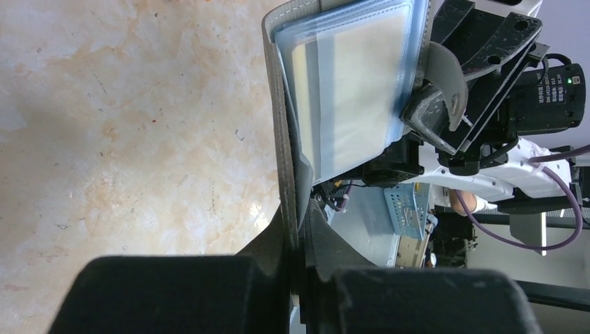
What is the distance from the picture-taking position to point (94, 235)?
0.687ft

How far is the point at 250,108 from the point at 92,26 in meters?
0.176

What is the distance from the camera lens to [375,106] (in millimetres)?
158

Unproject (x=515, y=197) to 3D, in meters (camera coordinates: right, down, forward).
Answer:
(0.350, 0.049, 0.485)

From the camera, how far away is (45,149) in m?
0.186

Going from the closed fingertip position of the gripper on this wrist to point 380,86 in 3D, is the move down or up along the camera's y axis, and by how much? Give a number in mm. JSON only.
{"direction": "up", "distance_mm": 59}

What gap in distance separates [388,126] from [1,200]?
0.225 meters

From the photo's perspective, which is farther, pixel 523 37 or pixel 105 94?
pixel 105 94

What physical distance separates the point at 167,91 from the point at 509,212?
56.4 cm

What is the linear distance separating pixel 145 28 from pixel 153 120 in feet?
0.251

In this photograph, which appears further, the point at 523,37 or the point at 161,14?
the point at 161,14

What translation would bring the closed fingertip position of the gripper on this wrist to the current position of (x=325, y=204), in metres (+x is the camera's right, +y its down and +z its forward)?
(0.043, 0.043, 0.360)

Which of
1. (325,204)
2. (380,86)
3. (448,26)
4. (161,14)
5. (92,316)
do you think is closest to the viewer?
(92,316)

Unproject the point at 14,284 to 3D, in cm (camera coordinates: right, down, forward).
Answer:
(-16.5, 6.8, 17.3)

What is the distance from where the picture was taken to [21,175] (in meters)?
0.176

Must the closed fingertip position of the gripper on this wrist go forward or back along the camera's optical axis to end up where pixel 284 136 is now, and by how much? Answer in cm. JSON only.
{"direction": "back", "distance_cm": 4.9}

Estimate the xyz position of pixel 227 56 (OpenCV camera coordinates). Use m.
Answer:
(-0.080, -0.122, 0.330)

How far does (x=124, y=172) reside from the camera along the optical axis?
22.9 cm

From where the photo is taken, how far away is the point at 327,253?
0.082 m

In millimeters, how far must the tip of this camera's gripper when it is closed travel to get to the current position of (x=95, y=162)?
160

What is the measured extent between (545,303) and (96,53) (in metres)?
4.888

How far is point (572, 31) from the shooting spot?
528 mm

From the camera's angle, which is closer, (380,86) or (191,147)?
(380,86)

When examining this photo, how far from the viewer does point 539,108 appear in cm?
25.8

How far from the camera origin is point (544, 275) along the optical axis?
11.929ft

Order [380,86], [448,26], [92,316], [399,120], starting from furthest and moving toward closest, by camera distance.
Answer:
1. [448,26]
2. [399,120]
3. [380,86]
4. [92,316]

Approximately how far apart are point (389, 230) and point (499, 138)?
2.081 feet
